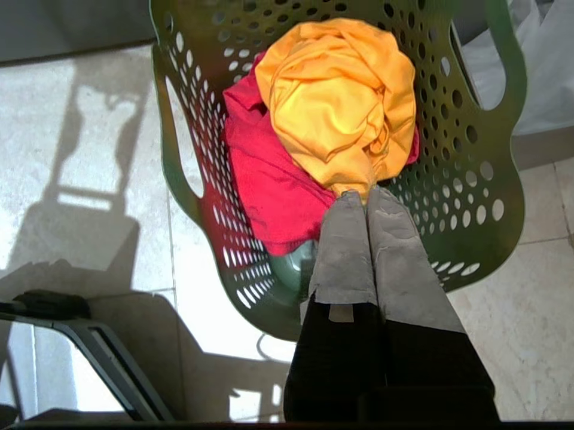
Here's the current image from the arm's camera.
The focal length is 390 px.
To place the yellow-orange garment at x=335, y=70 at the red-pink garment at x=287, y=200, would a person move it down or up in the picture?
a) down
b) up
a) down

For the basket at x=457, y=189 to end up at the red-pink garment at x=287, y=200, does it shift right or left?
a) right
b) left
b) left

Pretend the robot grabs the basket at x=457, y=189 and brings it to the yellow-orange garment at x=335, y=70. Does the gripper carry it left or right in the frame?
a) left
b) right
a) left

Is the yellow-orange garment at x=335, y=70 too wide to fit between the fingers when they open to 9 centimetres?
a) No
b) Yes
b) Yes

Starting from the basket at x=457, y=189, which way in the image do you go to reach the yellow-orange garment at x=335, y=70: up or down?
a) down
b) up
b) up

